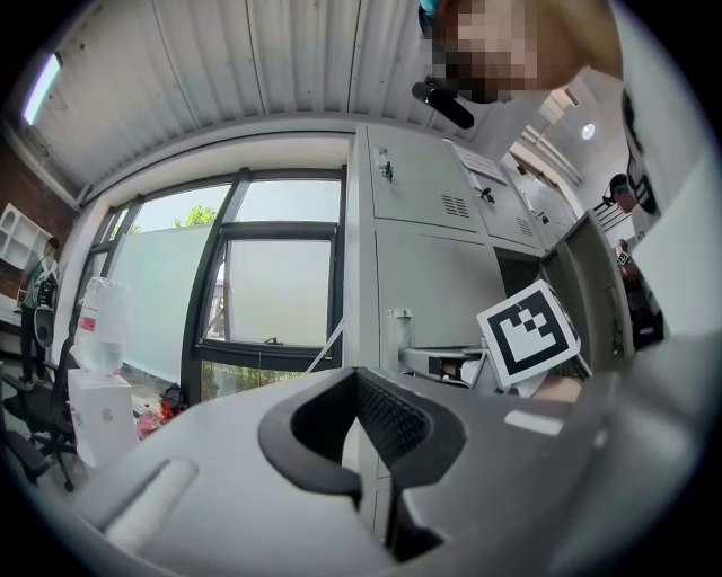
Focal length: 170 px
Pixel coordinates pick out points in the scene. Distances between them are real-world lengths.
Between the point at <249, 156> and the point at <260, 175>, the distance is 204 mm.
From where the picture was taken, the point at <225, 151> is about 1009 mm away.
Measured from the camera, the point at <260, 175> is 1292 mm away.
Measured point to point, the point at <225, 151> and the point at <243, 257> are 1012 mm apart.
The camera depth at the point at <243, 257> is 1108 mm.
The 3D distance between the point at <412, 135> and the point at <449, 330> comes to 619 mm.
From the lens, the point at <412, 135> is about 453 mm away.
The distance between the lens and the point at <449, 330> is 261 mm.
